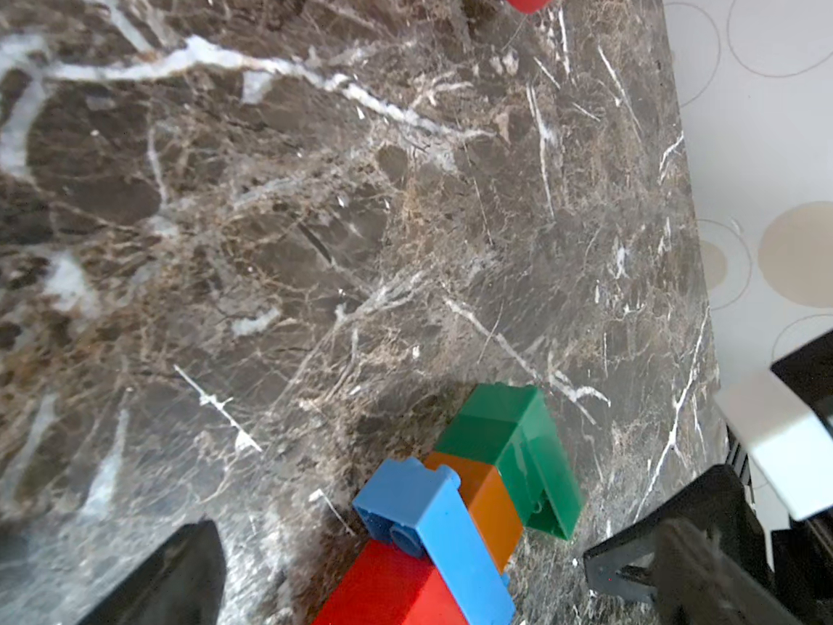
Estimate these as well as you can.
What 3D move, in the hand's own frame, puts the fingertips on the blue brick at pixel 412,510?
left 0.6 centimeters, down 4.2 centimeters and forward 4.2 centimeters
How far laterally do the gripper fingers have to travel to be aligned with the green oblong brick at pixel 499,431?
right 2.6 centimeters
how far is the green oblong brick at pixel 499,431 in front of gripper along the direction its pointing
8.0 centimeters
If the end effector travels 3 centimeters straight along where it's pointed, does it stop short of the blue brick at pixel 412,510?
yes
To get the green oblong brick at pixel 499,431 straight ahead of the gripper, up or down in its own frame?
down
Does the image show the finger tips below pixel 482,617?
no
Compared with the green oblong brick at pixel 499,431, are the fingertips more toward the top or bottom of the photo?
bottom
